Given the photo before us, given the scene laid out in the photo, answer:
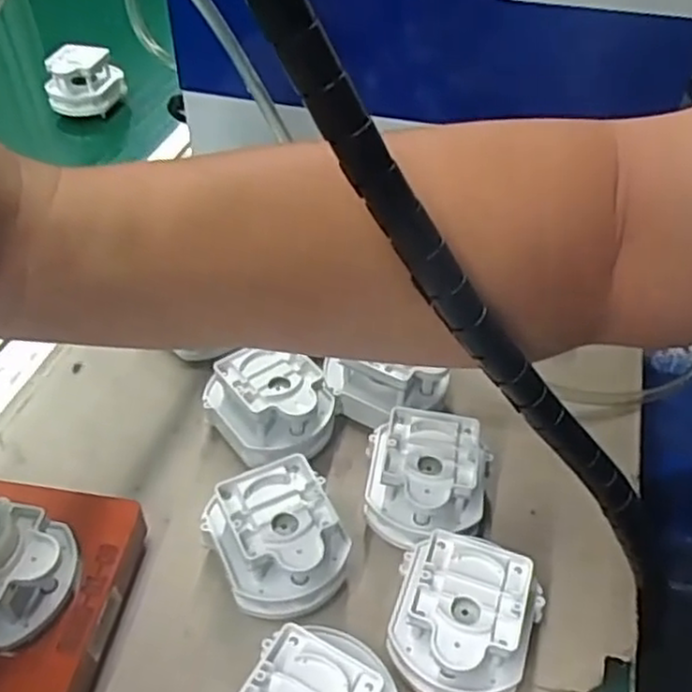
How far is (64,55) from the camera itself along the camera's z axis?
644 mm

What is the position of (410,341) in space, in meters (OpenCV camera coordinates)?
(0.023, -0.002, 0.261)

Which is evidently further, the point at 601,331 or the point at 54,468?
the point at 54,468

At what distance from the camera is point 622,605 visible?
13.18 inches

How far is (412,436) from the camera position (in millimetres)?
351

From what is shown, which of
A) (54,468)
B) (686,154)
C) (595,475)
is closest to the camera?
(686,154)

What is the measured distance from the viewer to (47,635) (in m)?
0.30

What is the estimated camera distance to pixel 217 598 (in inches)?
13.26

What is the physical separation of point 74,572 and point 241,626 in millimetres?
78

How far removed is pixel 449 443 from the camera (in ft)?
1.14

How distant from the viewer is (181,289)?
20.6 centimetres

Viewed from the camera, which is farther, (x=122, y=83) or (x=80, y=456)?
(x=122, y=83)

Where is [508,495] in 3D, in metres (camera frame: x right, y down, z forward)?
(0.088, 0.081, 0.386)

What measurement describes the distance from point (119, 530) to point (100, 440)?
7.9cm

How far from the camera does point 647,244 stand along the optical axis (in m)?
0.26

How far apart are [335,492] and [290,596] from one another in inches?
3.11

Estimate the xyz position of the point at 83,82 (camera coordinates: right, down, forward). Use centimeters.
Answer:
(-23.4, -23.4, 64.1)

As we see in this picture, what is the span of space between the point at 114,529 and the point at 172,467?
2.45 inches

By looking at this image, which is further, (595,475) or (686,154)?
(595,475)

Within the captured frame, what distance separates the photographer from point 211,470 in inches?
15.30

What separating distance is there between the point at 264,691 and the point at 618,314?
19.7 centimetres

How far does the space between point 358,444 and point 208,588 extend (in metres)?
0.12

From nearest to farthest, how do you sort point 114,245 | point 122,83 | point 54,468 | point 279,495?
point 114,245
point 279,495
point 54,468
point 122,83
